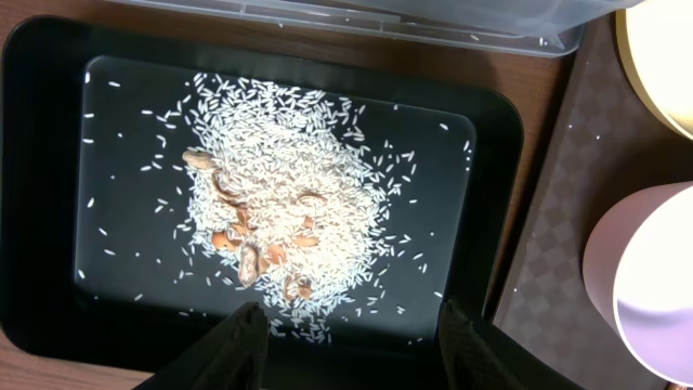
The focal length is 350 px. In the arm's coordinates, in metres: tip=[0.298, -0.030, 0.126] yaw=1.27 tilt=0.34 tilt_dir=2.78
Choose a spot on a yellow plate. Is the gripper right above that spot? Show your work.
Yellow plate: at (655, 23)
Where the gripper would land: (343, 224)
Gap right in the image ≈ 0.183 m
Gap up in the image ≈ 0.123 m
Image right, in the arm's axes = (cos(yaw), sin(yaw)) = (cos(1.27), sin(1.27)) = (0.296, 0.955)
Image up, in the arm's axes = (-sin(yaw), cos(yaw)) = (-0.955, 0.296)
Move = gap right × image right + gap up × image up = 0.183 × (0.296, 0.955) + 0.123 × (-0.955, 0.296) = (-0.063, 0.211) m
Target = tip + move = (0.298, -0.030) + (-0.063, 0.211) = (0.235, 0.181) m
Length of the move = √((-0.063)² + 0.211²) = 0.220 m
Lined up (within 0.02 m)? 0.220 ≥ 0.02, so no
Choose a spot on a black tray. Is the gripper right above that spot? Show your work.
Black tray: at (109, 334)
Where the gripper would land: (343, 224)
Gap right in the image ≈ -0.150 m
Gap up in the image ≈ -0.071 m
Image right, in the arm's axes = (cos(yaw), sin(yaw)) = (cos(1.27), sin(1.27)) = (0.296, 0.955)
Image up, in the arm's axes = (-sin(yaw), cos(yaw)) = (-0.955, 0.296)
Move = gap right × image right + gap up × image up = -0.150 × (0.296, 0.955) + (-0.071) × (-0.955, 0.296) = (0.023, -0.164) m
Target = tip + move = (0.298, -0.030) + (0.023, -0.164) = (0.321, -0.194) m
Length of the move = √(0.023² + (-0.164)²) = 0.166 m
Lined up (within 0.02 m)? 0.166 ≥ 0.02, so no
